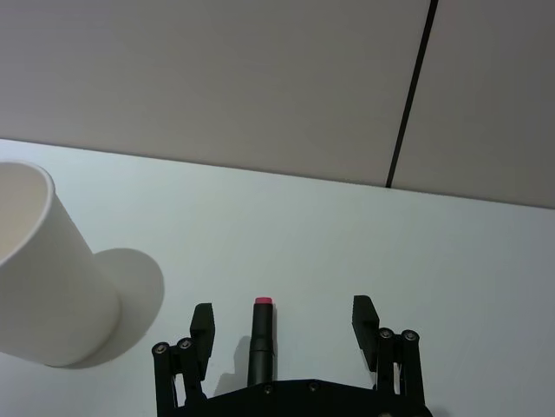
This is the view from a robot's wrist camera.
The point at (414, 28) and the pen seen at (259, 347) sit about 22.1 cm from each other.
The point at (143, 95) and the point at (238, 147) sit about 9.7 cm from each other.
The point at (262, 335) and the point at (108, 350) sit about 11.5 cm from each other.
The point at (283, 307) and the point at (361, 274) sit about 6.5 cm from each other.
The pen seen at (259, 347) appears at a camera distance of 22.3 cm.
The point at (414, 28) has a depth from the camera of 20.2 cm.
